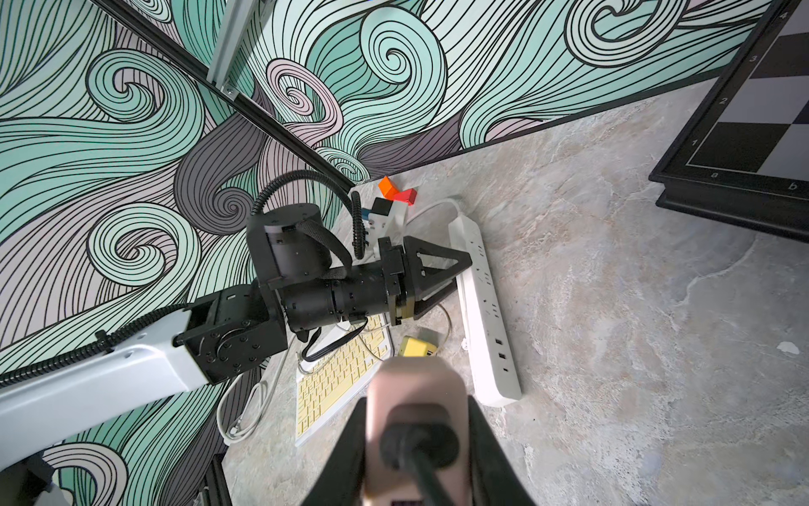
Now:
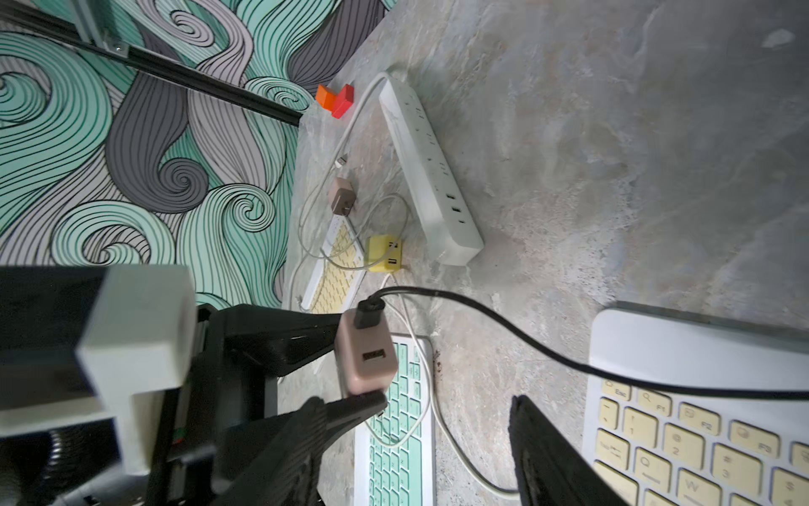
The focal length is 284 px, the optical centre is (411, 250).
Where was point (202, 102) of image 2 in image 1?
[275, 149]
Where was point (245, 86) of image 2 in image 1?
[316, 149]
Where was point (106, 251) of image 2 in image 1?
[137, 249]
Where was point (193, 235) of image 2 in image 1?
[220, 257]
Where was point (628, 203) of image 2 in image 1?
[666, 419]
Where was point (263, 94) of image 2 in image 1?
[328, 159]
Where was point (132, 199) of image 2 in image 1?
[181, 211]
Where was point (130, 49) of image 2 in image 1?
[238, 96]
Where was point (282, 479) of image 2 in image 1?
on the gripper
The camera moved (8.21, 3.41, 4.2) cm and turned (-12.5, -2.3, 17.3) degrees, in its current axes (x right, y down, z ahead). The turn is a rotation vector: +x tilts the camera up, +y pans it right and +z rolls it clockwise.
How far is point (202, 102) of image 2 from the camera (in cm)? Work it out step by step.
Match in image 1: (275, 149)
Lens distortion: small, but non-square pixels can throw off triangulation
Depth ≈ 68.4 cm
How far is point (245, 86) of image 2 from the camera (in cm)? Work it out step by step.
Match in image 1: (316, 149)
Lens distortion: small, but non-square pixels can throw off triangulation
Depth ≈ 69.6 cm
